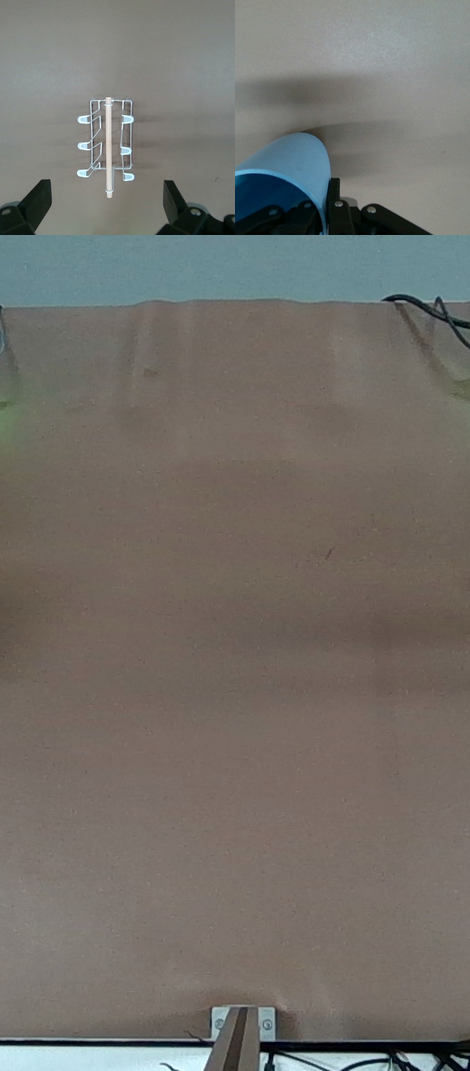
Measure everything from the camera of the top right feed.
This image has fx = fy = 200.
| depth to the cup at column 274, row 173 (centimetres) | 10.6 |
| the cup at column 274, row 173–pixel column 275, row 118 distance (centimetres) | 11.0 |
| pixel column 275, row 118 depth (centimetres) | 20.5 |
| depth at pixel column 236, row 102 (centimetres) | 19.9 |
